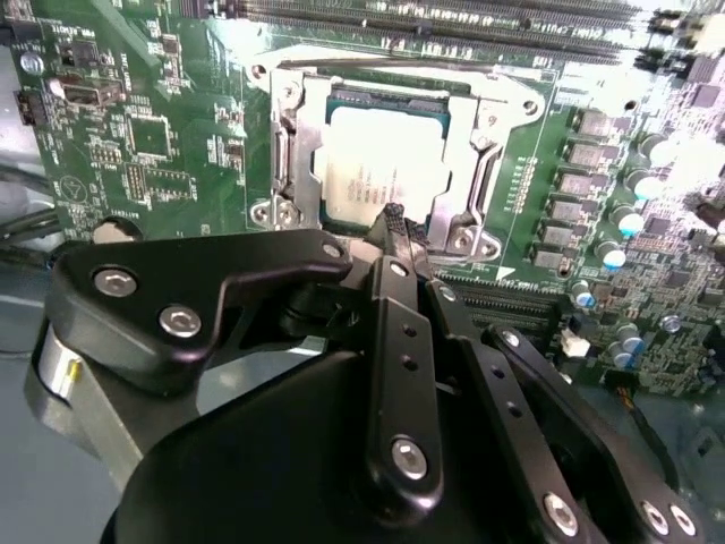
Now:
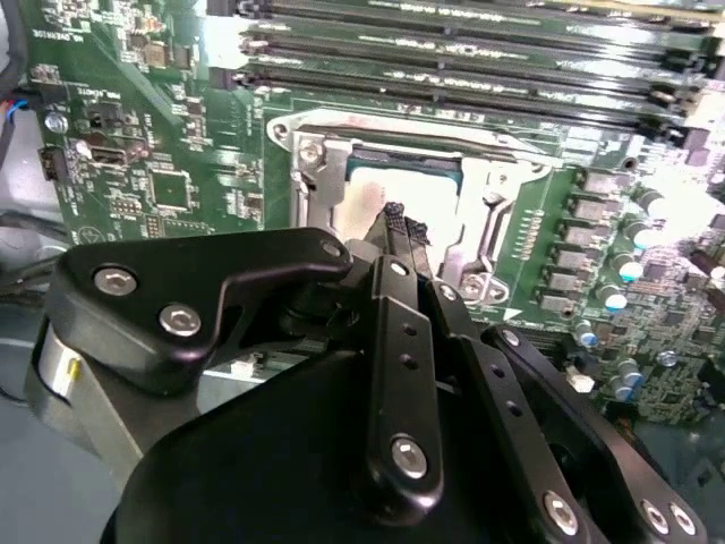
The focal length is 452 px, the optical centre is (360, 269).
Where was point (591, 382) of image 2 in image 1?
[587, 344]
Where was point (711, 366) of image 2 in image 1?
[718, 333]
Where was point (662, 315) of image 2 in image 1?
[665, 275]
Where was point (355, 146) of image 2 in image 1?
[335, 86]
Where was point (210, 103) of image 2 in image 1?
[186, 41]
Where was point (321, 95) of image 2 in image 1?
[300, 30]
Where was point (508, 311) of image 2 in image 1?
[500, 269]
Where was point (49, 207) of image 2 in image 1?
[33, 159]
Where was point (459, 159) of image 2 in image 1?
[446, 99]
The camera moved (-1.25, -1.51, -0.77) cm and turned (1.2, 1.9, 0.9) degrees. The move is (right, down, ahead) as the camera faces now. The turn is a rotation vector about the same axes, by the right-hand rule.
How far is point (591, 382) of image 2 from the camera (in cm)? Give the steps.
Match in image 1: (587, 344)
Lens distortion: small
Corrected for the turn = (587, 344) rotated by (-1.2, -1.9, -0.9) degrees = (571, 349)
Parallax in y = 349 - 382 = -33 px
Pixels from centre = 349 - 269 = 80 px
Depth = (focal length * move down - pixels from centre * move ahead) / parallax = (452 * (-1.51) - 80 * (-0.77)) / (-33) = (-682.52 - (-61.6)) / (-33) = -620.92 / (-33) = 18.8 cm
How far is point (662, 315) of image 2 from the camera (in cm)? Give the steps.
Match in image 1: (665, 275)
Lens distortion: small
Corrected for the turn = (665, 275) rotated by (-1.2, -1.9, -0.9) degrees = (644, 280)
Parallax in y = 280 - 315 = -35 px
Pixels from centre = 280 - 269 = 11 px
Depth = (focal length * move down - pixels from centre * move ahead) / parallax = (452 * (-1.51) - 11 * (-0.77)) / (-35) = (-682.52 - (-8.47)) / (-35) = -674.05 / (-35) = 19.3 cm
